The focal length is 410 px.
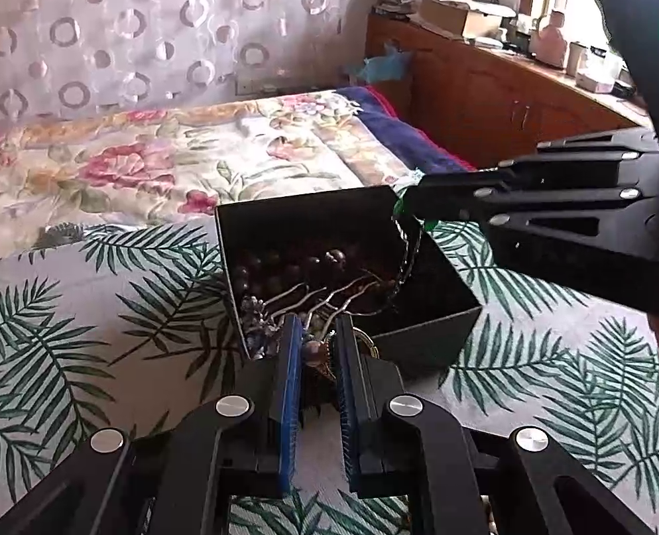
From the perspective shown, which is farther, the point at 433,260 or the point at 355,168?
the point at 355,168

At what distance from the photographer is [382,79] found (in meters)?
1.765

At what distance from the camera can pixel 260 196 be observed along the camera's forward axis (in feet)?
2.930

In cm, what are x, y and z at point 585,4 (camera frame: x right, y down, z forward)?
(124.8, -120.4, 135.4)

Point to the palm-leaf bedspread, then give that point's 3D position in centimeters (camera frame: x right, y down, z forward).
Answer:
[53, 339], at (-18.8, 5.4, 23.1)

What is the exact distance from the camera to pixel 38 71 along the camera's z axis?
4.586ft

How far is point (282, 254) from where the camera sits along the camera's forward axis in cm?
29.3

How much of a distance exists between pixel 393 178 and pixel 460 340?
0.814 metres

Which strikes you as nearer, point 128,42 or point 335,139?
point 335,139

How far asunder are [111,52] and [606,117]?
2076 mm

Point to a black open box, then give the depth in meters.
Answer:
(425,332), 0.206 meters

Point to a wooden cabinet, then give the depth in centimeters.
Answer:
(505,93), 138.9 centimeters

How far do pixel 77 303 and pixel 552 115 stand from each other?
1496 mm

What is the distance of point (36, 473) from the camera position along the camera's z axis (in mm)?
162

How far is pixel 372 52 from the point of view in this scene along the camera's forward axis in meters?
2.038

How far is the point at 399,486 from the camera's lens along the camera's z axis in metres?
0.071

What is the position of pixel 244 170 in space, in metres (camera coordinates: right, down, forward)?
(-0.211, -0.240, 0.984)

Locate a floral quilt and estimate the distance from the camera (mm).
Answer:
(159,166), 972 mm

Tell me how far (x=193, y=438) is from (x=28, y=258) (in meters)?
0.314

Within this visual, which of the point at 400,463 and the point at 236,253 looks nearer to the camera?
the point at 400,463

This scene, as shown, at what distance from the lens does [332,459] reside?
0.201 m
